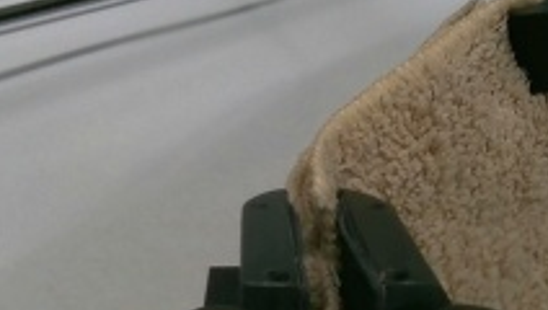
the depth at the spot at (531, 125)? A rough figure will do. 15 centimetres
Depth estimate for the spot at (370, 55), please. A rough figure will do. 25 centimetres
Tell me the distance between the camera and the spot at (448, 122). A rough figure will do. 13 centimetres
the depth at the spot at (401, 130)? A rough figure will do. 12 centimetres
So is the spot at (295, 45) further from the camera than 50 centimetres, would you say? no
